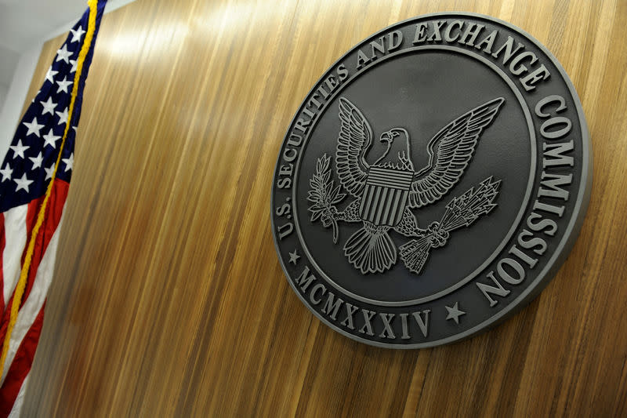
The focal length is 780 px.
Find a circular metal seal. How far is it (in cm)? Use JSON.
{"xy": [431, 182], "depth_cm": 195.7}
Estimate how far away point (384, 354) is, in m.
1.980
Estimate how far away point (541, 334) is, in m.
1.729
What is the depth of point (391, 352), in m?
1.966
